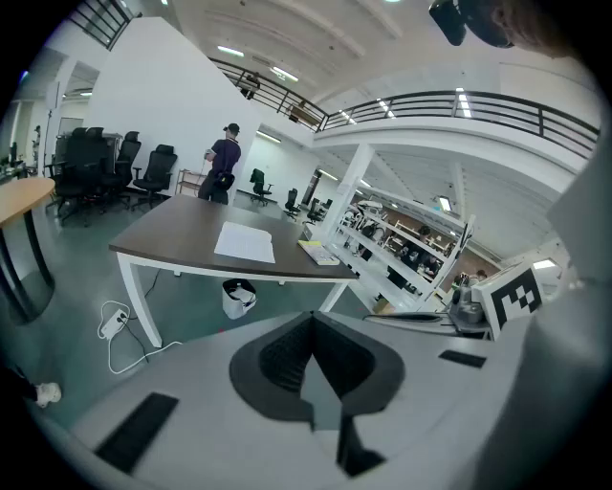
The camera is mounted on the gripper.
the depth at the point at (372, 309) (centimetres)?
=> 207.7 centimetres
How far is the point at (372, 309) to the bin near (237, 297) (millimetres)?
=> 2012 millimetres
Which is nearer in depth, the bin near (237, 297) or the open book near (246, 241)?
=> The open book
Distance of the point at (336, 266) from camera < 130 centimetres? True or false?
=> True
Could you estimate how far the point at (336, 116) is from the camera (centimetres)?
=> 379.3 centimetres
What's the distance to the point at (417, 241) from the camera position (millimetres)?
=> 1588 millimetres
